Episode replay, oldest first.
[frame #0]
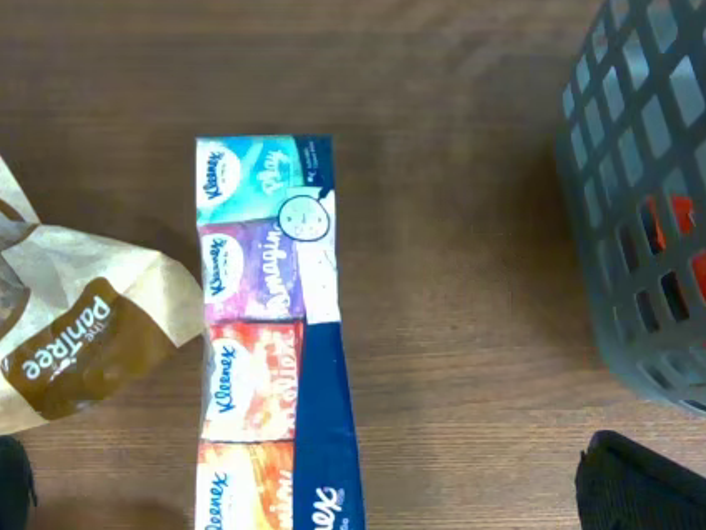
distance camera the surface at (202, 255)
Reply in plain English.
Roughly 0.26 metres.
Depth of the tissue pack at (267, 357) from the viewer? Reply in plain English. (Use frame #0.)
The camera is 0.24 metres from the tissue pack at (267, 357).
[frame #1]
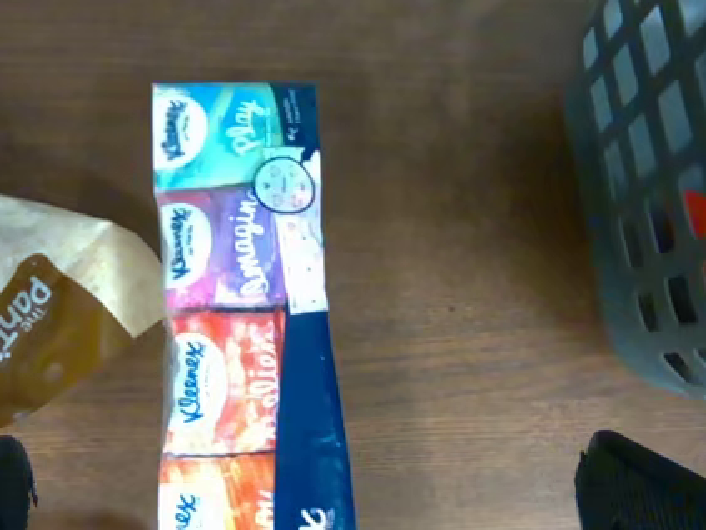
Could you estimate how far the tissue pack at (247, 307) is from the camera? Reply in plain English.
Approximately 0.21 metres.
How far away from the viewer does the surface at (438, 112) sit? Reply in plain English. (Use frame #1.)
Maybe 0.32 metres.
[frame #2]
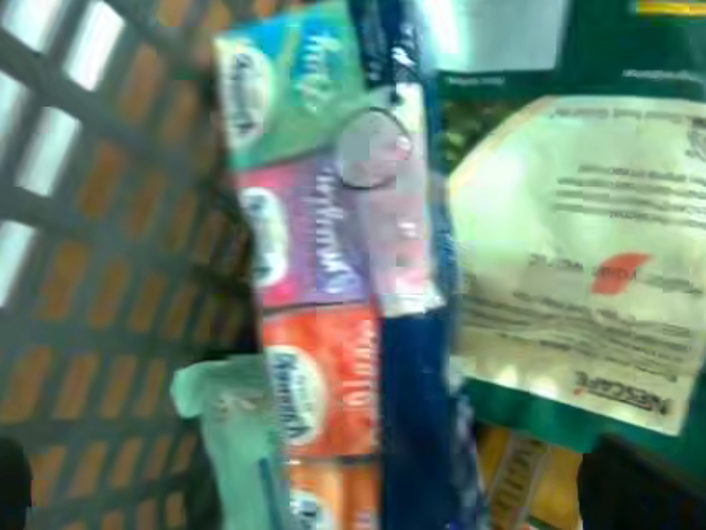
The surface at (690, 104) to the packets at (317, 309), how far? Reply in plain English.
Estimated: 0.14 metres.
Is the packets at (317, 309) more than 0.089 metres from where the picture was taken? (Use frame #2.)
Yes.
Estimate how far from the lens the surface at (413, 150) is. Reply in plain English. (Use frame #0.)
About 0.37 metres from the camera.
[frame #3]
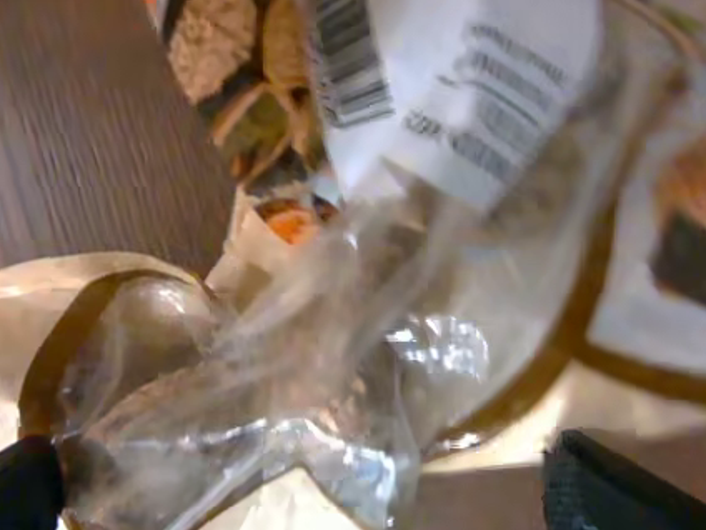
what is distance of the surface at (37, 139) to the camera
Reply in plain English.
0.14 metres from the camera.
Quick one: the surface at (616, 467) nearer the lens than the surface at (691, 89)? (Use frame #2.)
Yes.
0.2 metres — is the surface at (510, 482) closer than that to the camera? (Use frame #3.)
Yes.
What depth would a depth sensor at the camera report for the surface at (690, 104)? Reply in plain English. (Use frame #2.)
It's about 0.19 metres away.
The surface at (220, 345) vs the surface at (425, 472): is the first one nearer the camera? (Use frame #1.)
Yes.
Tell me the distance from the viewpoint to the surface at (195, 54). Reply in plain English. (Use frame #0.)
Looks like 0.38 metres.
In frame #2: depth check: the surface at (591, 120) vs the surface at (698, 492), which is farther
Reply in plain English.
The surface at (591, 120), by depth.
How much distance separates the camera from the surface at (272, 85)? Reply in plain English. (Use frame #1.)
Close to 0.24 metres.
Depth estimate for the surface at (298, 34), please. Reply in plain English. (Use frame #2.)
Somewhere near 0.19 metres.
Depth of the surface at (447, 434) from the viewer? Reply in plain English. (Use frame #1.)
Somewhere near 0.27 metres.
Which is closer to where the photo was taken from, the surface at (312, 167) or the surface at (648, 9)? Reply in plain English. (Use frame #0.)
The surface at (648, 9) is the nearer one.
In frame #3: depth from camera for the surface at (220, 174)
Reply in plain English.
Maybe 0.14 metres.
